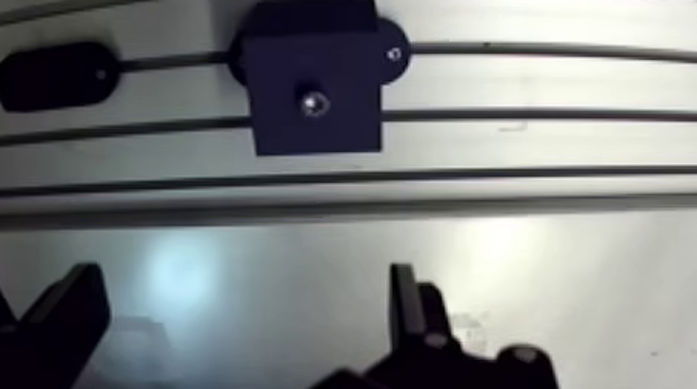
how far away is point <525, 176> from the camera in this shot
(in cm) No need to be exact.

approx. 44 cm

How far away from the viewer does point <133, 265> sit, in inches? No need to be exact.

approx. 19 in

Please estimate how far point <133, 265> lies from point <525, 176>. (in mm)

approx. 327 mm

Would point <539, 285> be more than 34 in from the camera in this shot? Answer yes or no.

no

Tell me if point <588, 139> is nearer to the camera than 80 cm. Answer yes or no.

yes

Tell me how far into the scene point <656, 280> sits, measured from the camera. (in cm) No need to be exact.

approx. 49 cm

